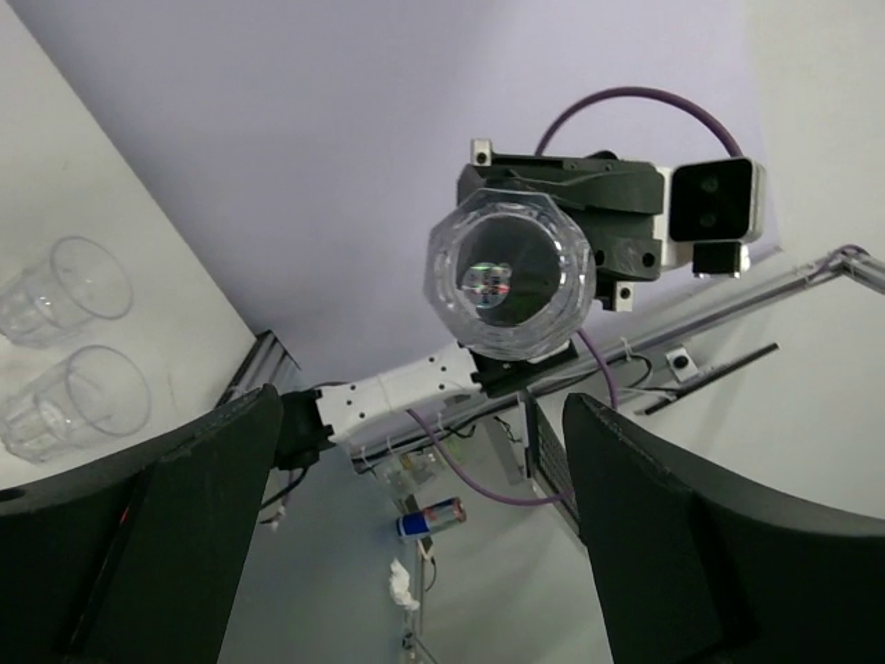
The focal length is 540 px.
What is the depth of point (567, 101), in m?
0.789
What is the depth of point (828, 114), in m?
0.879
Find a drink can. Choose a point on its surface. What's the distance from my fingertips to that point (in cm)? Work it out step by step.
Where the fingertips would meet: pixel (419, 400), depth ≈ 14.9 cm
Drink can: pixel (434, 516), depth ≈ 107.5 cm
Forward = object depth − fingertip depth = 107.5 − 14.9 = 92.6 cm
Right of the fingertips ≈ -0.5 cm
Down from the fingertips ≈ 34.2 cm
Distance = √(forward² + right² + down²) = √(92.6² + (-0.5)² + 34.2²) = 98.7 cm
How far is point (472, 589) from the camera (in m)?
1.422
